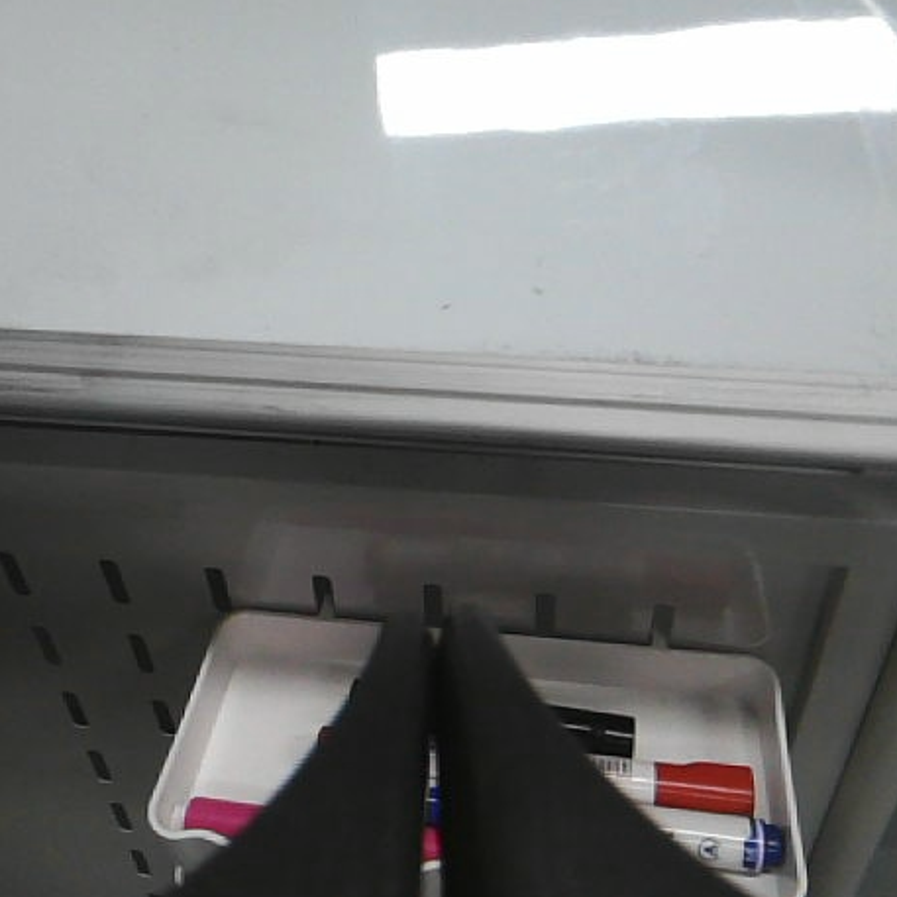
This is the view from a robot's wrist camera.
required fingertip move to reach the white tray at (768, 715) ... 0.111 metres to the right, 0.137 metres down, 0.170 metres forward.
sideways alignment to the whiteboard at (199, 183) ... 0.061 metres to the left.
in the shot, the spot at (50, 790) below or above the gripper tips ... Below.
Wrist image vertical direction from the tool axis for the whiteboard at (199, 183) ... Up.
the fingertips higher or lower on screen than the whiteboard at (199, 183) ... Lower.
